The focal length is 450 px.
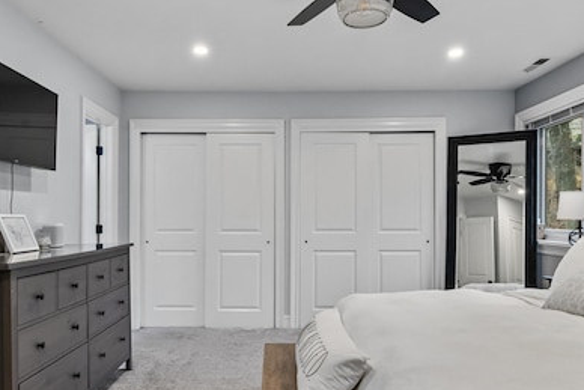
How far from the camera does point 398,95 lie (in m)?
4.71

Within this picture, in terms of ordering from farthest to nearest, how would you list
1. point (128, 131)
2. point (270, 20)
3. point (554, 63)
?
point (128, 131), point (554, 63), point (270, 20)

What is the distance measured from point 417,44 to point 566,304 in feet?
7.10

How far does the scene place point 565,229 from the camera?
400 cm

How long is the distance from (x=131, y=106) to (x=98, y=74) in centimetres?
60

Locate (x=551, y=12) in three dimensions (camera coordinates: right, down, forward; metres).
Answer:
(1.67, -1.17, 2.96)

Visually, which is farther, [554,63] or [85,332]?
[554,63]

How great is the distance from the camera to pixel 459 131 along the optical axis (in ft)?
15.4

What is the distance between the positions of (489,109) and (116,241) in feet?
13.3

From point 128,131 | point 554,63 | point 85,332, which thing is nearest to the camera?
point 85,332

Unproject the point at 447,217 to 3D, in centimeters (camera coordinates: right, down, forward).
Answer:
(158, 24, 459)

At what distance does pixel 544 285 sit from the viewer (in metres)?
4.11

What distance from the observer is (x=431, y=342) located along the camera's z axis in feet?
5.35

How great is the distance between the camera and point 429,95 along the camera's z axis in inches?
185

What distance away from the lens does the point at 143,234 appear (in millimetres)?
4634

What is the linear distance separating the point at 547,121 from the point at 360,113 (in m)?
1.74

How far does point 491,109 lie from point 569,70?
0.93m

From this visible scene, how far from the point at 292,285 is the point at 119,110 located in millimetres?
2520

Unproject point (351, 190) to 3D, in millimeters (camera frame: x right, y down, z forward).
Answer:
(610, -41, 4663)

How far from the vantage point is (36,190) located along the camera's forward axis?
304cm

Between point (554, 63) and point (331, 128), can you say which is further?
point (331, 128)

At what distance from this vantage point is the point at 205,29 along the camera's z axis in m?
3.17

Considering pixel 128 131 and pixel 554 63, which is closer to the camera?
pixel 554 63
